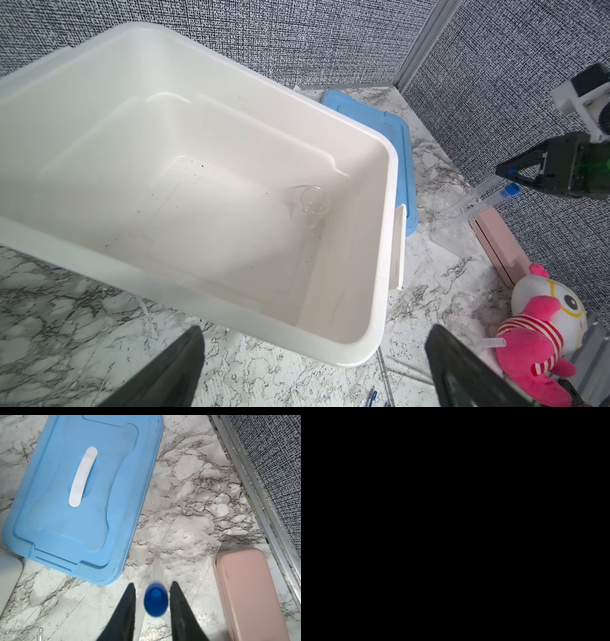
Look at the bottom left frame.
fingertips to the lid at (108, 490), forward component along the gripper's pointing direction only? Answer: 184 mm.
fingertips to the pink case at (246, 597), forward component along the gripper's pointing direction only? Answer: 60 mm.
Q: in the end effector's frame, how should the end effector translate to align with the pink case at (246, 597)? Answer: Right: 138 mm; down: 99 mm.
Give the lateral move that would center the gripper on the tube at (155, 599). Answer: Right: 4 mm.
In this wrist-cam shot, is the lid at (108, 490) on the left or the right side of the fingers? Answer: Left.
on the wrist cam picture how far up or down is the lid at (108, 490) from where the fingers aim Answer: Up: 7 mm.
